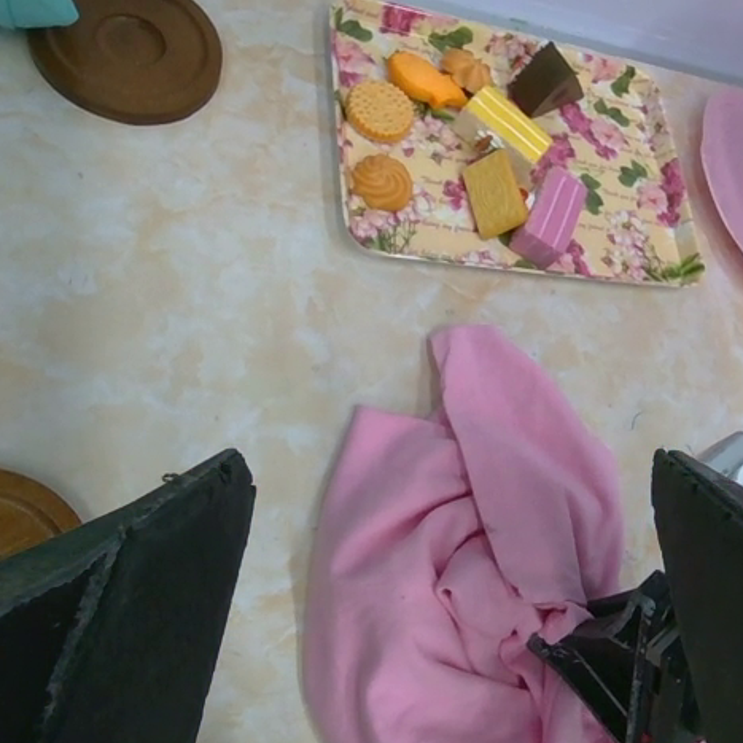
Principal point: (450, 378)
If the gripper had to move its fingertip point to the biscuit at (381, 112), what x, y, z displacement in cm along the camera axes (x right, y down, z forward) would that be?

[-4.8, -20.1, 31.9]

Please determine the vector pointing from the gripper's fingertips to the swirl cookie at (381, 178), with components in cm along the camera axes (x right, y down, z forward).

[-4.6, -15.0, 30.1]

